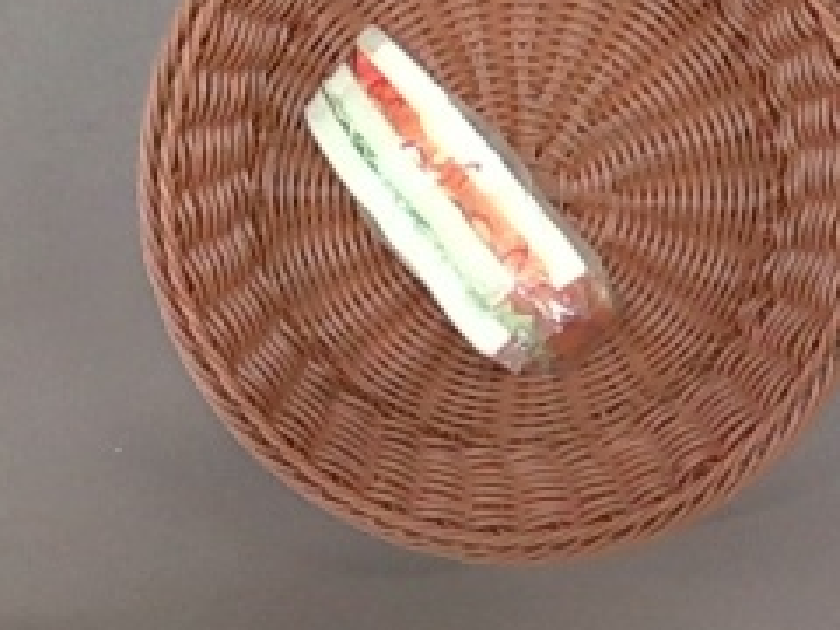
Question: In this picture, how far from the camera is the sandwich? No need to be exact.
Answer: 49cm, roughly.

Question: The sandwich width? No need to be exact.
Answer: roughly 5cm

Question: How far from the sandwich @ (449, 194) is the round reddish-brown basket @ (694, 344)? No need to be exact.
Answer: Somewhere around 15cm.

